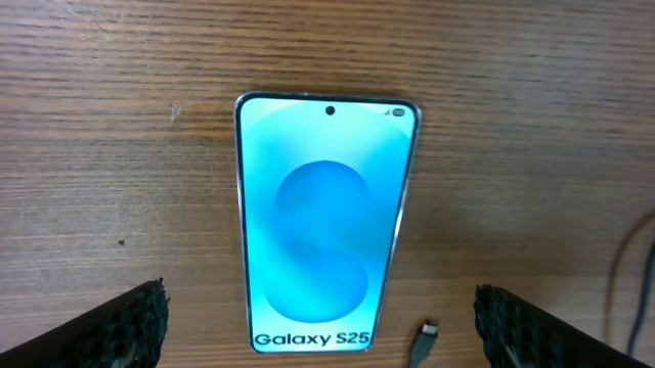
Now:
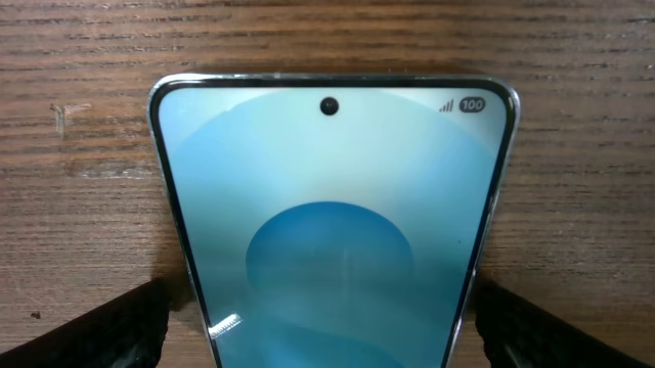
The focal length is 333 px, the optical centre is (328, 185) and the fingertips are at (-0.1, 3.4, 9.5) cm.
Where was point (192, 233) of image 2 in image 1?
[247, 179]
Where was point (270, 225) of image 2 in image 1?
[294, 173]
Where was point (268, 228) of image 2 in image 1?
[292, 175]
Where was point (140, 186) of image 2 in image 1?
[213, 152]
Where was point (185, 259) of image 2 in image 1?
[238, 195]
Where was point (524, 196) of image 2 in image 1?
[429, 163]
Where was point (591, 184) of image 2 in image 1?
[462, 157]
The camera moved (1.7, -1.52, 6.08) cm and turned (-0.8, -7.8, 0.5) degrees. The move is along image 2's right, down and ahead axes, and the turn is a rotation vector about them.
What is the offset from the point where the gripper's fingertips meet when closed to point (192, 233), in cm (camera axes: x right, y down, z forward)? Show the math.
Match in image 1: (247, 179)
Lens distortion: small
Corrected for the turn = (247, 179) rotated by (0.8, 7.8, -0.5) degrees = (294, 175)
Parallax in x = 294 - 192 = 102 px
Pixels from centre = 294 - 328 = -34 px
Depth = (focal length · move right - pixels from centre · move ahead) / parallax = (333 · 1.7 - (-34) · 6.08) / 102 = (566.1 - (-206.72)) / 102 = 772.82 / 102 = 7.6 cm
Right of the camera = (x - centre x) · depth / focal length = (192 - 328) · 7.6 / 333 = -3.1 cm
Down from the camera = (y - centre y) · depth / focal length = (233 - 185) · 7.6 / 333 = 1.1 cm
From the fingertips = (right, down, depth) - fingertips = (-3.1, 1.1, 7.6) - (-0.1, 3.4, 9.5) = (-3.0, -2.3, -1.9) cm
Would the fingertips close on that exact spot? no
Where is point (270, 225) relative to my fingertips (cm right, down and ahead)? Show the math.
Match in image 1: (294, 173)
Lens distortion: small
Corrected for the turn = (294, 173) rotated by (0.8, 7.8, -0.5) degrees = (339, 168)
Parallax in x = 339 - 270 = 69 px
Pixels from centre = 339 - 328 = 11 px
Depth = (focal length · move right - pixels from centre · move ahead) / parallax = (333 · 1.7 - 11 · 6.08) / 69 = (566.1 - 66.88) / 69 = 499.22 / 69 = 7.2 cm
Right of the camera = (x - centre x) · depth / focal length = (270 - 328) · 7.2 / 333 = -1.3 cm
Down from the camera = (y - centre y) · depth / focal length = (225 - 185) · 7.2 / 333 = 0.9 cm
From the fingertips = (right, down, depth) - fingertips = (-1.3, 0.9, 7.2) - (-0.1, 3.4, 9.5) = (-1.2, -2.5, -2.3) cm
Would the fingertips close on that exact spot? no
